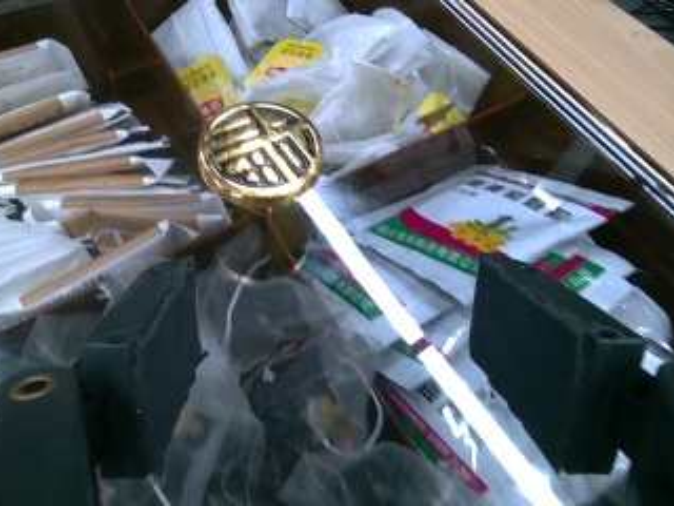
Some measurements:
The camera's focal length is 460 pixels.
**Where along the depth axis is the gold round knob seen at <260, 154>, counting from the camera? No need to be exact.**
around 12 centimetres

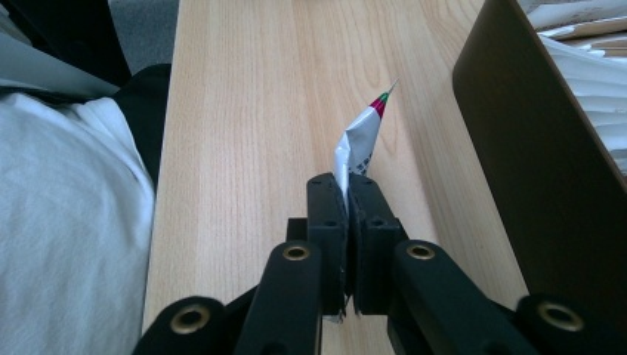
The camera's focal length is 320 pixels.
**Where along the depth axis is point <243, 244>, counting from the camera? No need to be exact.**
around 15 centimetres

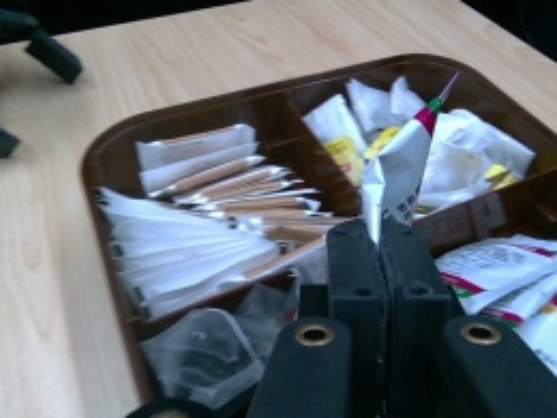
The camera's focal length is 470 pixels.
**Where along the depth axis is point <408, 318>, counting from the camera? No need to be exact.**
around 7 centimetres

